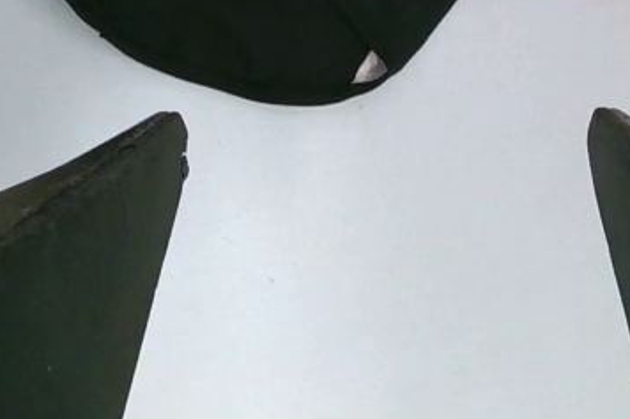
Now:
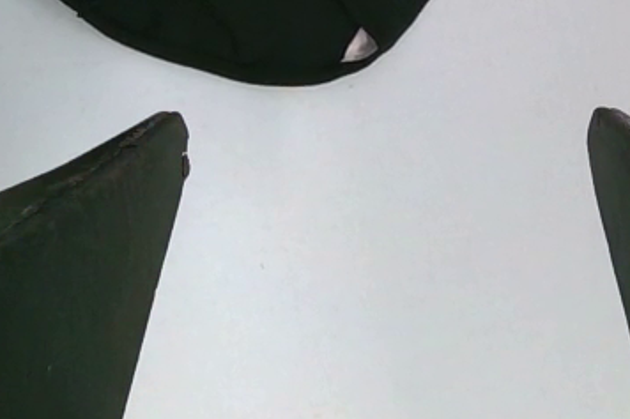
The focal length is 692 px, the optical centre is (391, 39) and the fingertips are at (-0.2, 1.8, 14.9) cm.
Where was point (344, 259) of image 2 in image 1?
[352, 274]
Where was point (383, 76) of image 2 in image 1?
[392, 98]
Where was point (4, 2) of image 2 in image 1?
[32, 23]
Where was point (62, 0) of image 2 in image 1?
[86, 22]
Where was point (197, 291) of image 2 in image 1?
[209, 303]
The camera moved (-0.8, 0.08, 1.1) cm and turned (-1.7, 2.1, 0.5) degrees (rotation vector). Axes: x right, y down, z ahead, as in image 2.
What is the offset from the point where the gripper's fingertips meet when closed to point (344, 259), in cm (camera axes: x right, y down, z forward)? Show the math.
Match in image 1: (352, 274)
Lens distortion: small
Corrected for the turn = (352, 274) rotated by (1.7, -2.1, -0.5) degrees = (329, 252)
Shift in x = 329 − 344 = -15 px
Pixels from centre = 329 − 391 = -62 px
Depth = (focal length × move right − pixels from centre × move ahead) / shift = (692 × (-0.8) − (-62) × 1.1) / (-15) = (-553.6 − (-68.2)) / (-15) = -485.4 / (-15) = 32.4 cm
Right of the camera = (x − centre x) × depth / focal length = (344 − 391) × 32.4 / 692 = -2.2 cm
Down from the camera = (y − centre y) × depth / focal length = (259 − 39) × 32.4 / 692 = 10.3 cm
Offset = (right, down, depth) − fingertips = (-2.2, 10.3, 32.4) − (-0.2, 1.8, 14.9) = (-2.0, 8.5, 17.5) cm
Is that point where the fingertips would close? no
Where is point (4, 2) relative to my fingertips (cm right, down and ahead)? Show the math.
Match in image 1: (32, 23)
Lens distortion: small
Corrected for the turn = (32, 23) rotated by (1.7, -2.1, -0.5) degrees = (-1, 5)
Shift in x = -1 − 4 = -5 px, too small to triangulate
Depth ≈ 27.5 cm
Right of the camera ≈ -15.6 cm
Down from the camera ≈ -1.4 cm
Offset = (right, down, depth) − fingertips = (-15.6, -1.4, 27.5) − (-0.2, 1.8, 14.9) = (-15.4, -3.2, 12.6) cm
Is that point where the fingertips would close? no
